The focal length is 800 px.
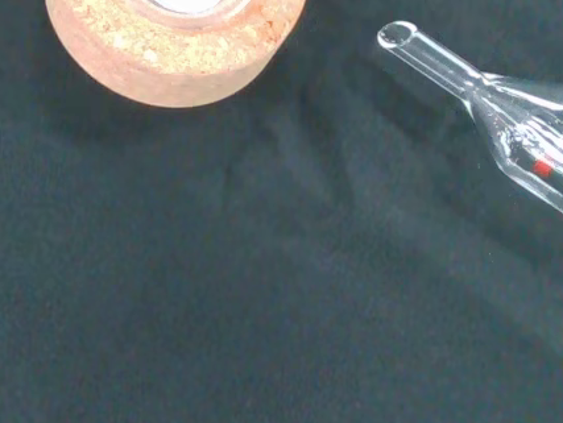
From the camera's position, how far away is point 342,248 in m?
0.260

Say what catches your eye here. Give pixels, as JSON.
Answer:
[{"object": "glass scoop", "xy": [532, 124]}]

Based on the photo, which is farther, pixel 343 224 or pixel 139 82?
pixel 343 224

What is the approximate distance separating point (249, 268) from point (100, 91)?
72 mm

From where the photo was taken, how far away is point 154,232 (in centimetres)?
24.1

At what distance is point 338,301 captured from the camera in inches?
10.06

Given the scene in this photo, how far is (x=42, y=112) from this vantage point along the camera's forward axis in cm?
23.8

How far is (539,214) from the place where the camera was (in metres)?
0.287

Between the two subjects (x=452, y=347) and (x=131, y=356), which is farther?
(x=452, y=347)

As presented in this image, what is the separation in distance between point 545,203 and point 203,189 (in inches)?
4.81

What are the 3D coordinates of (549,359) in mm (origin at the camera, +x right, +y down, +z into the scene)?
(88, 49, 275)

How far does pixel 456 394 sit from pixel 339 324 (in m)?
0.044

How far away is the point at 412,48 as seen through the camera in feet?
0.896

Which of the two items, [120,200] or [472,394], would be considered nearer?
[120,200]

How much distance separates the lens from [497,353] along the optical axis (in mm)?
269

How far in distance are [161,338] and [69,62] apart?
89mm

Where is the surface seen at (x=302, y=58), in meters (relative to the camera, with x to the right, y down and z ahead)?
(0.007, -0.052, 0.270)

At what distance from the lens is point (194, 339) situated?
0.238 m
